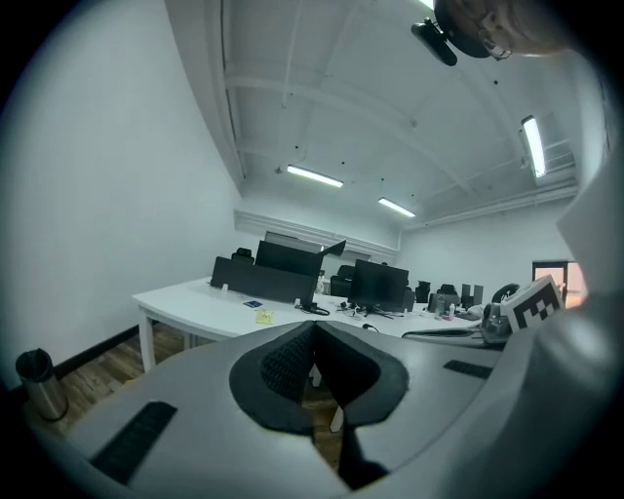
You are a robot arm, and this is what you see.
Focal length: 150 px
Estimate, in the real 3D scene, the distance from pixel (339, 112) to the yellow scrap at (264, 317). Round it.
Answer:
Around 291 cm, point to point.
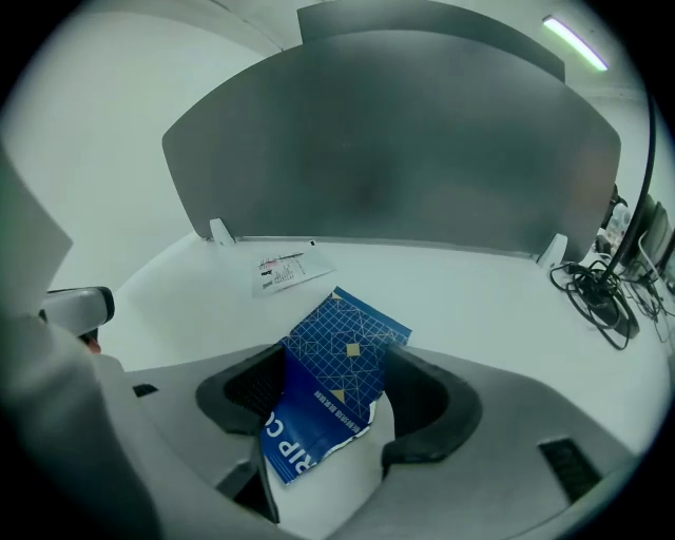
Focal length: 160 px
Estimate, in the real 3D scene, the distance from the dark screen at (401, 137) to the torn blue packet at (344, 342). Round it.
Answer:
Around 19 cm, point to point.
